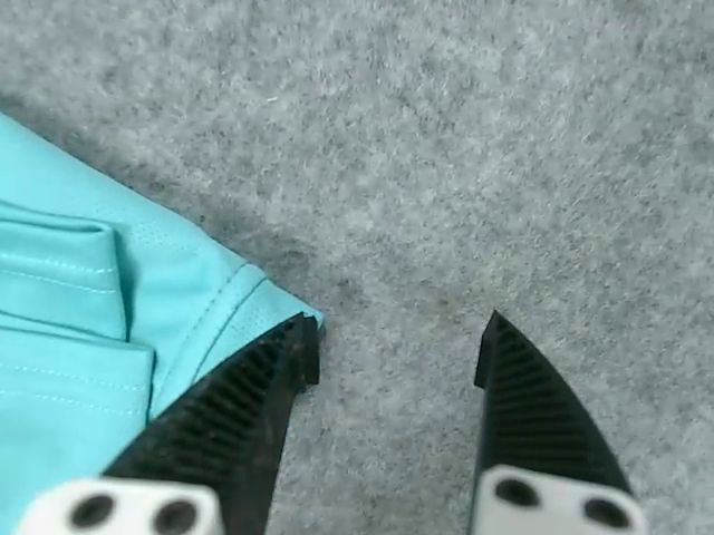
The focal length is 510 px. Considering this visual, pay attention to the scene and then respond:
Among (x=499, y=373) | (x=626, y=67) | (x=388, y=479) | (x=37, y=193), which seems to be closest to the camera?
(x=499, y=373)

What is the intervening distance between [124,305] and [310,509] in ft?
0.330

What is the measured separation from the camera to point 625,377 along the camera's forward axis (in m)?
0.183

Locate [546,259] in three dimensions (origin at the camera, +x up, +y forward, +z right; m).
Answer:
(0.000, 0.167, 0.064)

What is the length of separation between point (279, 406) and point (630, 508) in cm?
6.6

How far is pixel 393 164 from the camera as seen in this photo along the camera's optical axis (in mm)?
152

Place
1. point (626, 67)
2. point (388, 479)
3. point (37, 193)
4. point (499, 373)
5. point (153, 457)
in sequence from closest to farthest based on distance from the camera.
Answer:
1. point (153, 457)
2. point (499, 373)
3. point (37, 193)
4. point (626, 67)
5. point (388, 479)

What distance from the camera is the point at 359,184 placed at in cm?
15.3

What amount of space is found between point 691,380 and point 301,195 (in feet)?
0.515

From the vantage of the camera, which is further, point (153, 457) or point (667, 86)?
point (667, 86)

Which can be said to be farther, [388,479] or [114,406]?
[388,479]

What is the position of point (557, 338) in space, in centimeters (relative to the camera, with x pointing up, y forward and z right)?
(-2.7, 17.5, 7.1)

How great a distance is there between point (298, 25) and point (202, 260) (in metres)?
0.069

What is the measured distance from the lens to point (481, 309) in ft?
0.553

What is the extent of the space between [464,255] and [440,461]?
0.077m

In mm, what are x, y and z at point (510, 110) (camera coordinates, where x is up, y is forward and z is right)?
(45, 152, 48)

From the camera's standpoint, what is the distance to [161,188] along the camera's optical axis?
5.75 inches

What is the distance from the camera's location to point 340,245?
0.157 metres

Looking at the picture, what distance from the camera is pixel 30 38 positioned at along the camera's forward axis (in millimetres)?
132

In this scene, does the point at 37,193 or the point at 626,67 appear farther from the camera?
the point at 626,67

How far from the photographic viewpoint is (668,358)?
0.598 feet

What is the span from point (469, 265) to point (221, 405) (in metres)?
0.095

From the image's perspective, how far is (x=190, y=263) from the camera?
134 mm
